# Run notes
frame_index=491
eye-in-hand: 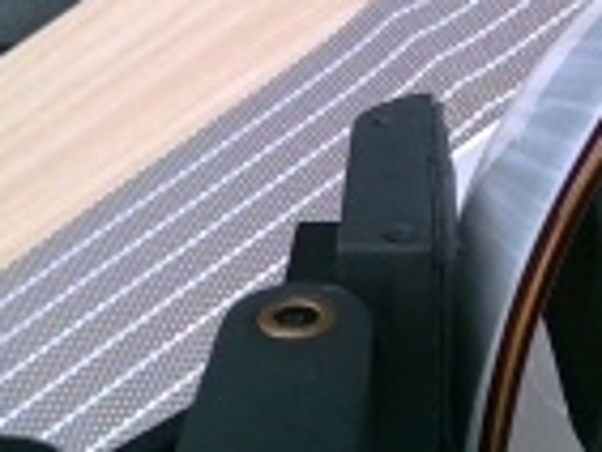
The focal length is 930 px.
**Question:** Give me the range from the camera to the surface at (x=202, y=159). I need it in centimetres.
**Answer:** Around 29.3 cm

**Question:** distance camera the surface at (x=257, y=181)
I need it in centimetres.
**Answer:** Around 27.9 cm

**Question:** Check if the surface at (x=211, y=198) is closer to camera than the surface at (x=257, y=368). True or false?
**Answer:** False

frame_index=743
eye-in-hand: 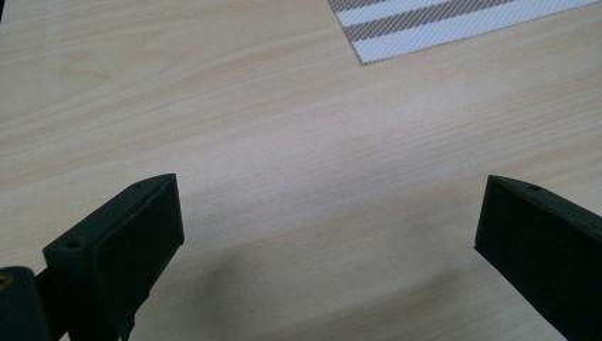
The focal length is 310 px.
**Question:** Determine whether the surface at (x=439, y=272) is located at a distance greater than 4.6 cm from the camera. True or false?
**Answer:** True

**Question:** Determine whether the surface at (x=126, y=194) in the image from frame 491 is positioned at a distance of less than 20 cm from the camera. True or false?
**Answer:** False

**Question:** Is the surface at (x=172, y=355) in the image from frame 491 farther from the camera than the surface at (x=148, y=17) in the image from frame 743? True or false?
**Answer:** True

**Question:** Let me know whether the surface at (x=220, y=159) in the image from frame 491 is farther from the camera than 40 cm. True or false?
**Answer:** False

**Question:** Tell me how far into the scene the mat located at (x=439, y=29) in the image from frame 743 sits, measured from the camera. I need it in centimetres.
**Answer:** Around 15.0 cm

